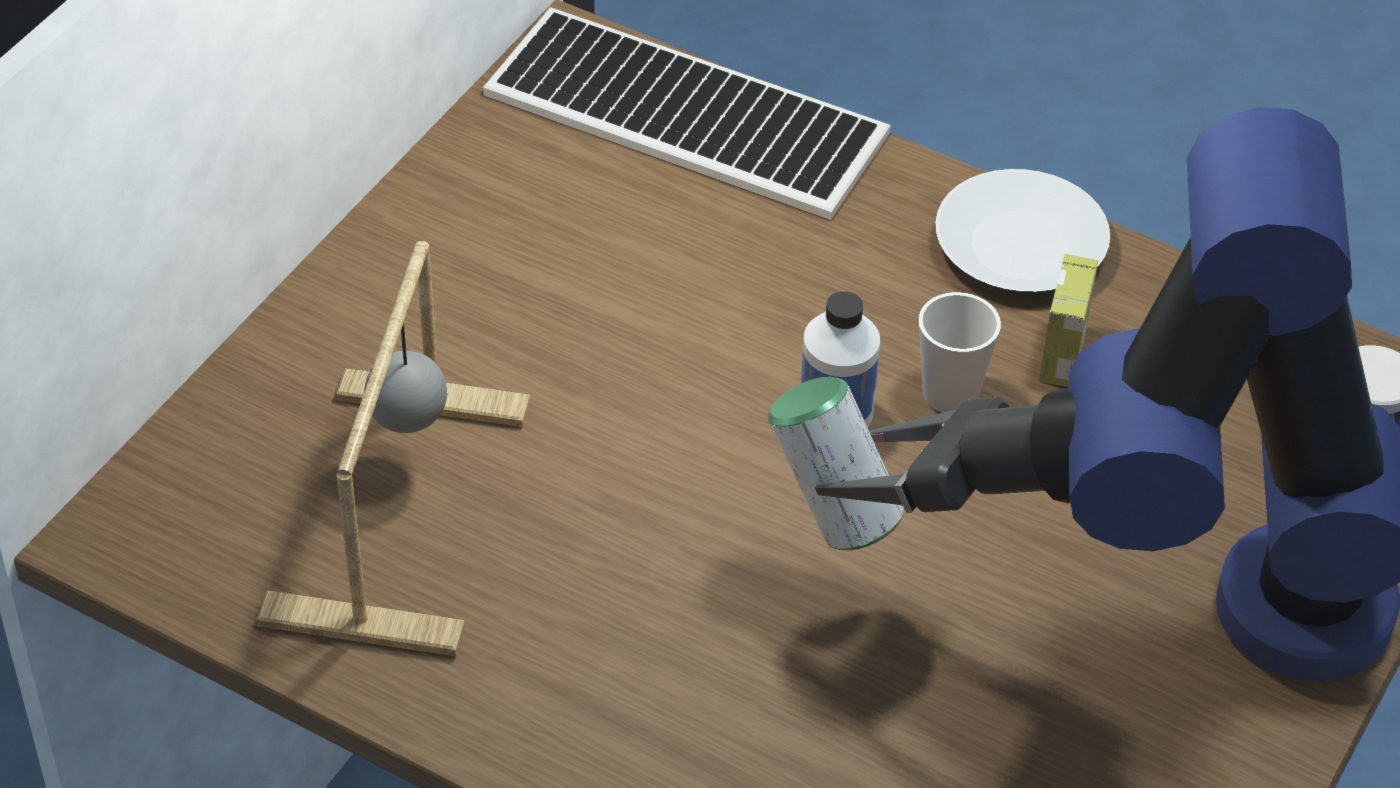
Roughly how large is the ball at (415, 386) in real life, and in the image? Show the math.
True size ~ 6.5 cm
Endpoints: (400, 432), (426, 356)
Size in the image = sqrt((426 - 400)**2 + (432 - 356)**2) = 80 px
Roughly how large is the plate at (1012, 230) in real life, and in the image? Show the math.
True size ~ 15.3 cm
Endpoints: (936, 230), (1108, 230)
Size in the image = 1108 - 936 = 172 px
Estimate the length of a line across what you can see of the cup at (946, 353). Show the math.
True size ~ 5.8 cm
Endpoints: (921, 353), (992, 353)
Size in the image = 992 - 921 = 71 px
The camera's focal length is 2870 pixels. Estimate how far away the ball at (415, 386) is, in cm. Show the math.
Depth = focal length * true size / size in the image = 2870 * 6.5 / 80 = 233.2 cm
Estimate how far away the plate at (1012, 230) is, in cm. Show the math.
Depth = focal length * true size / size in the image = 2870 * 15.3 / 172 = 255.3 cm
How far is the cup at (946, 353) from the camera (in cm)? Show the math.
Depth = focal length * true size / size in the image = 2870 * 5.8 / 71 = 234.5 cm
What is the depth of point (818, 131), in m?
2.632
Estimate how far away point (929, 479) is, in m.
2.080
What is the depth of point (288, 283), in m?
2.512
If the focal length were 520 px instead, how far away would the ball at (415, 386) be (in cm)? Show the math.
Depth = focal length * true size / size in the image = 520 * 6.5 / 80 = 42.2 cm
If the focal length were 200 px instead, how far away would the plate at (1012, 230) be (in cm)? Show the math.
Depth = focal length * true size / size in the image = 200 * 15.3 / 172 = 17.8 cm
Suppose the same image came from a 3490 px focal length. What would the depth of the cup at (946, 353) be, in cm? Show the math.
Depth = focal length * true size / size in the image = 3490 * 5.8 / 71 = 285.1 cm
